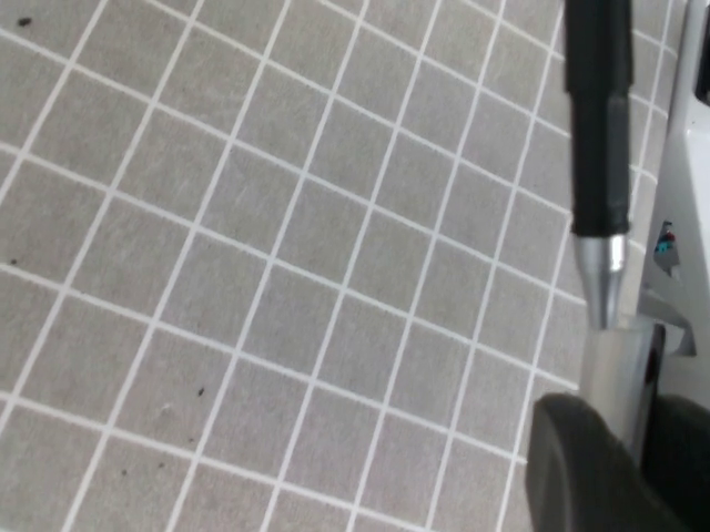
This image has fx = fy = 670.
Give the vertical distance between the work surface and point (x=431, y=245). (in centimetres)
0.0 cm
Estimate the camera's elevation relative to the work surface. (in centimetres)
30.6 cm
